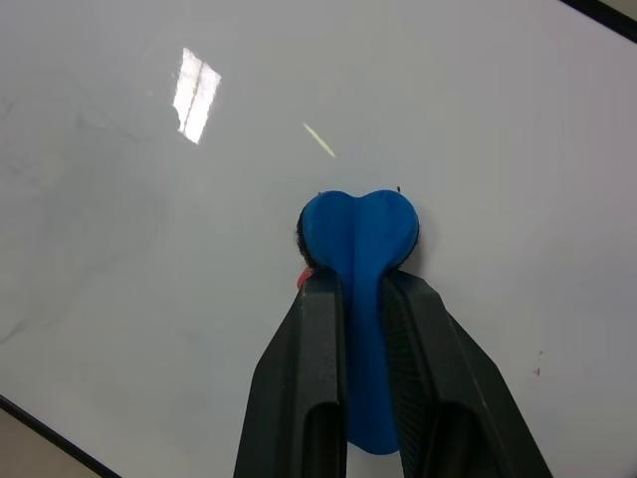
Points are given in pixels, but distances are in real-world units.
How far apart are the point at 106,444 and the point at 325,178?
124mm

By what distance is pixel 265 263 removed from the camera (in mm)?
122

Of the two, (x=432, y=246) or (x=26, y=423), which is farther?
(x=26, y=423)

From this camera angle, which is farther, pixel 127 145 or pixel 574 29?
pixel 127 145

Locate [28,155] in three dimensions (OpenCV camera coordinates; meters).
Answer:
(-0.096, -0.028, 0.130)

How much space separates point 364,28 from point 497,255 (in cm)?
7.4

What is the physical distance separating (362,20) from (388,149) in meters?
0.037

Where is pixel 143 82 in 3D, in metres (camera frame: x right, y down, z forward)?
(-0.053, -0.049, 0.121)

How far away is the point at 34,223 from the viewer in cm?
13.4

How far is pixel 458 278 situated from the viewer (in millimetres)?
113

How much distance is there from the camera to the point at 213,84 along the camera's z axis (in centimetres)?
11.8

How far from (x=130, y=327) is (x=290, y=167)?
0.076 metres

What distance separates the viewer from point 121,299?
0.132 meters

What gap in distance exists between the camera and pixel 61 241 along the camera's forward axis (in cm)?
13.3

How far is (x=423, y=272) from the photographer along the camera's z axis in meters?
0.115

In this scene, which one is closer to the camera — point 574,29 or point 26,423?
point 574,29

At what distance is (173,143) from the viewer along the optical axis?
4.80 inches

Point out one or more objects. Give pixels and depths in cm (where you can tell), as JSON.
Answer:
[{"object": "blue eraser", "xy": [358, 234], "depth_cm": 10.1}, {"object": "drawings", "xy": [302, 281]}]
